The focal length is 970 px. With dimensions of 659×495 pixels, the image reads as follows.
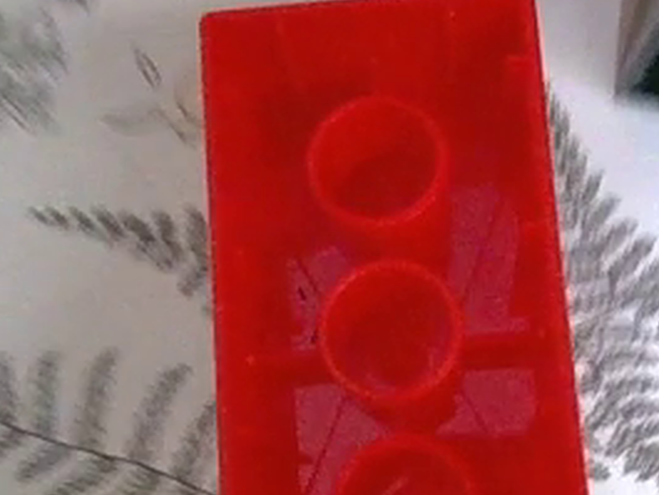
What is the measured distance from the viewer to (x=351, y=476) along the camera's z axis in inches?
3.19

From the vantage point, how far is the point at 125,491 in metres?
0.130

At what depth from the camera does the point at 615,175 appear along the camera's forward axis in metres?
0.126

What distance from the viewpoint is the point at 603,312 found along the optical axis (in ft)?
0.409

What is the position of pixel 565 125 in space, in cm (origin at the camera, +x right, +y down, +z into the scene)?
(3.1, -1.6, 12.8)

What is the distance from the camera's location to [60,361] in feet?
0.436

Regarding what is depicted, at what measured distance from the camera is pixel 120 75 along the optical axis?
0.445 ft

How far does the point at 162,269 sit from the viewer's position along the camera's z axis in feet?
0.435

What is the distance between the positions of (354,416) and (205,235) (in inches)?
2.15

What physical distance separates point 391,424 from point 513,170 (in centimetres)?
2.4

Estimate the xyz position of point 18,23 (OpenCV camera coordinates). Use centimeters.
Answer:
(-4.2, -3.0, 13.8)

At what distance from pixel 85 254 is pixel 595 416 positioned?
0.234ft

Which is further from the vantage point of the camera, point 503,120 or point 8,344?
point 8,344

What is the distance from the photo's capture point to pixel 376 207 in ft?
0.287

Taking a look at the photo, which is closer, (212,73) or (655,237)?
(212,73)

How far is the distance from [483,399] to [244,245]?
0.99 inches

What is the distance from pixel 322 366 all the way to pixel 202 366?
1.92 inches

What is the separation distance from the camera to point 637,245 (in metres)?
0.125

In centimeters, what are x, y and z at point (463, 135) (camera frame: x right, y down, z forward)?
(1.2, -1.0, 8.7)

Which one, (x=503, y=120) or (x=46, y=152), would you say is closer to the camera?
(x=503, y=120)

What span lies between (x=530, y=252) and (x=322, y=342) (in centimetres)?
2.0
